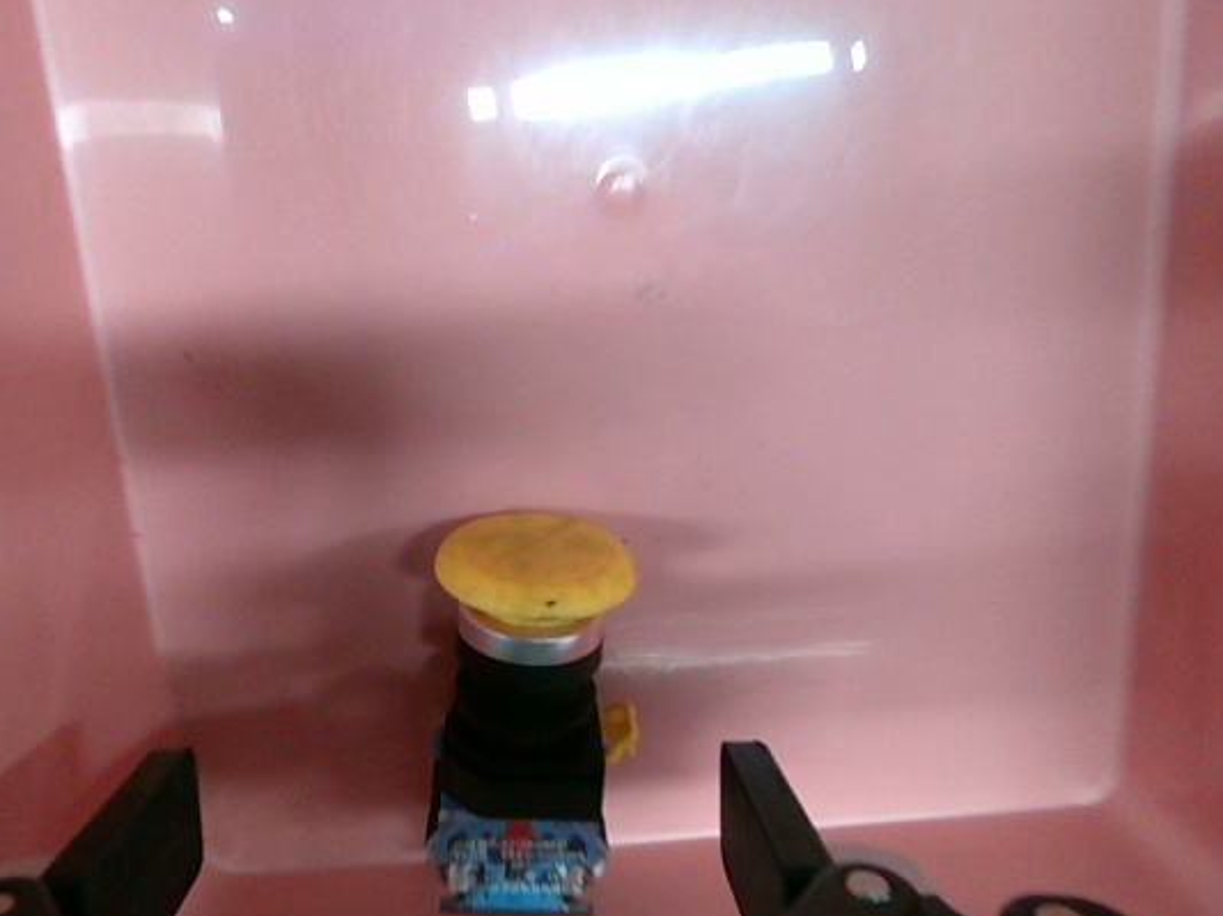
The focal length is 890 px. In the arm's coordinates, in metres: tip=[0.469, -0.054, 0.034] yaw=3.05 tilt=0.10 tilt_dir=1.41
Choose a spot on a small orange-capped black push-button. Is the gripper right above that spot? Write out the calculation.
Small orange-capped black push-button: at (526, 715)
Where the gripper would land: (463, 734)
Error right in the image ≈ 0.011 m
Error up in the image ≈ 0.006 m
Image right, in the arm's axes = (cos(yaw), sin(yaw)) = (cos(3.05), sin(3.05)) = (-0.996, 0.091)
Image up, in the arm's axes = (-sin(yaw), cos(yaw)) = (-0.091, -0.996)
Move = error right * image right + error up * image up = 0.011 * (-0.996, 0.091) + 0.006 * (-0.091, -0.996) = (-0.012, -0.005) m
New position = tip + move = (0.469, -0.054) + (-0.012, -0.005) = (0.457, -0.059) m
Length of the move = sqrt((-0.012)^2 + (-0.005)^2) = 0.013 m
Lined up (within 0.02 m)? 0.013 < 0.02, so yes
